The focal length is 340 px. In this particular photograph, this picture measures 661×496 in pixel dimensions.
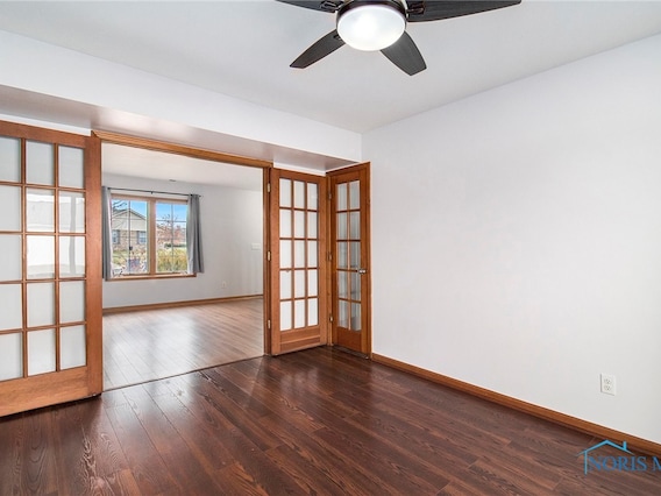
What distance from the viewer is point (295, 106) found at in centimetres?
332

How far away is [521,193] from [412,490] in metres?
2.21

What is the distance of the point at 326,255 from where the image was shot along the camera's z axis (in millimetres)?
4474

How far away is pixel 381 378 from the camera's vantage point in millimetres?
3326

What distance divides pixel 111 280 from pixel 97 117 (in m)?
4.73

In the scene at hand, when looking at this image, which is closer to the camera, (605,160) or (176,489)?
(176,489)

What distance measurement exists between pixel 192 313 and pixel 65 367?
11.9 ft

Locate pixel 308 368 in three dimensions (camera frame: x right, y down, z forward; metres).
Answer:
(-0.22, 1.26, 3.60)

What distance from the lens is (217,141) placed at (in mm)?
3279

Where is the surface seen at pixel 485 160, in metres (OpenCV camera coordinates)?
(1.33, -0.75, 2.94)

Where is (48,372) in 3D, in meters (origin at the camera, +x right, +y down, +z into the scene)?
(-2.20, 0.97, 2.72)

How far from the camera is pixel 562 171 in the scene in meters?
2.49

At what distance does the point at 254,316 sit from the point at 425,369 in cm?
364

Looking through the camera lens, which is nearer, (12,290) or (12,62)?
(12,62)

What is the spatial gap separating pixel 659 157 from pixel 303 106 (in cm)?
271

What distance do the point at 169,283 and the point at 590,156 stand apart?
7094 mm

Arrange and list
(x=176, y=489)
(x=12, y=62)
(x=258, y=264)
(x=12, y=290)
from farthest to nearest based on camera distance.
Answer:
1. (x=258, y=264)
2. (x=12, y=290)
3. (x=12, y=62)
4. (x=176, y=489)

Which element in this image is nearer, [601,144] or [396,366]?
[601,144]

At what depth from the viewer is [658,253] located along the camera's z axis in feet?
6.91

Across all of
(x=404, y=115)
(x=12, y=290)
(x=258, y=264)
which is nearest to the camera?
(x=12, y=290)

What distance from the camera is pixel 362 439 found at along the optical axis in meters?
2.27

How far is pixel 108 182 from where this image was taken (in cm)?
650

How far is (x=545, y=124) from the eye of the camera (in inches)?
102
